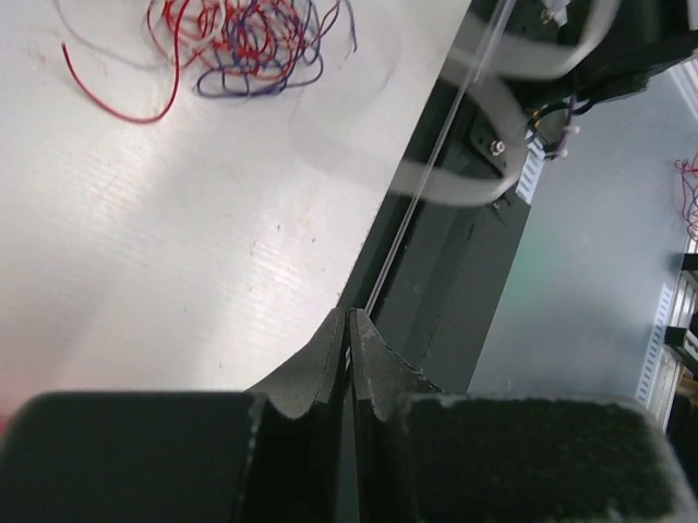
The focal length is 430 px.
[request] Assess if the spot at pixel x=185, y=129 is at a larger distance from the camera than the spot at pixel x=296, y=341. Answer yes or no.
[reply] No
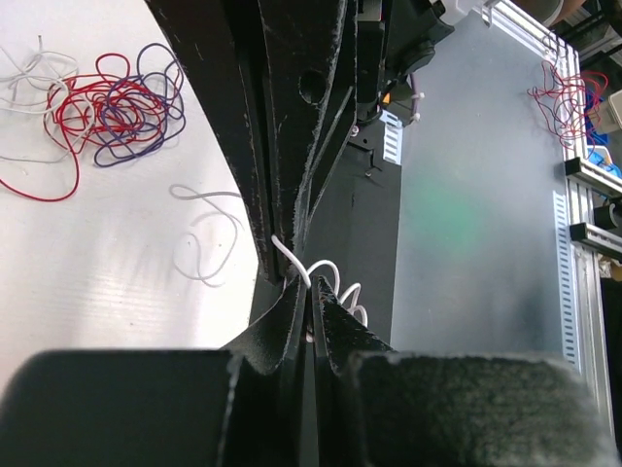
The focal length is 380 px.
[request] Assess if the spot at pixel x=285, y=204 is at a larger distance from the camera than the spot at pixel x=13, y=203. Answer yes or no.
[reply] No
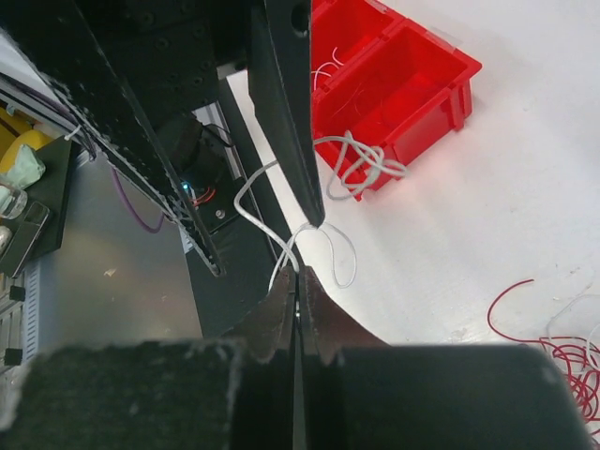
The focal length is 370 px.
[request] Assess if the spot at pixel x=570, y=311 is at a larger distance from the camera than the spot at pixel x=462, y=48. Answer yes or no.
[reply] No
